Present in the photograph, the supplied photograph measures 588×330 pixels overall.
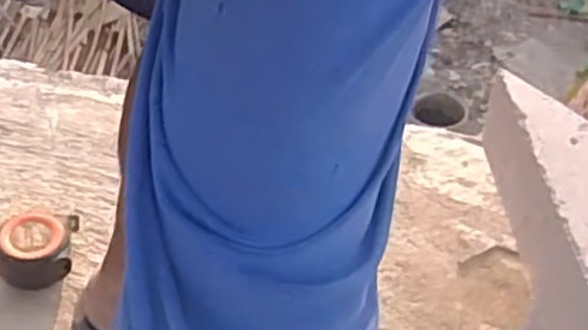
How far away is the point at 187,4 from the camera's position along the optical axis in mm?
248

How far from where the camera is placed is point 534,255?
663 millimetres

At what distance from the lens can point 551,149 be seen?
656mm

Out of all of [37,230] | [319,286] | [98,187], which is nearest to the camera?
[319,286]

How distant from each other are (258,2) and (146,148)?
0.06 metres

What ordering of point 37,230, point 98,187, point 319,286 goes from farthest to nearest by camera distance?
point 98,187 > point 37,230 > point 319,286

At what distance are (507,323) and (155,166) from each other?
603mm

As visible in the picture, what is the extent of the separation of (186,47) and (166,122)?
0.080ft

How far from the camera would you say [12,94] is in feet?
3.13

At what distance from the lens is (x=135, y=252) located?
0.27m

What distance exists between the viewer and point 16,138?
89.7 cm

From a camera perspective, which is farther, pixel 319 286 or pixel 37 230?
pixel 37 230

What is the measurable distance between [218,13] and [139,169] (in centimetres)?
6.1

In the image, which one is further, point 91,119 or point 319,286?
point 91,119

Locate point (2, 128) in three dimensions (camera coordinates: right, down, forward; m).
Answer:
(-0.322, -0.040, 0.906)

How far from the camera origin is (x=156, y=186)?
259mm

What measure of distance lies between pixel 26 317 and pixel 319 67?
589 mm

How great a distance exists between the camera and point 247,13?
0.23m

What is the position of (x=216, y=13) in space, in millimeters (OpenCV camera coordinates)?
(-22, -43, 234)

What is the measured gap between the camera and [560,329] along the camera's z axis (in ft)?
2.01

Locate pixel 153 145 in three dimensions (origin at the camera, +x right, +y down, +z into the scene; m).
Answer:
(-0.044, -0.006, 0.261)

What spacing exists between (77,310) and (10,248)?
83 millimetres
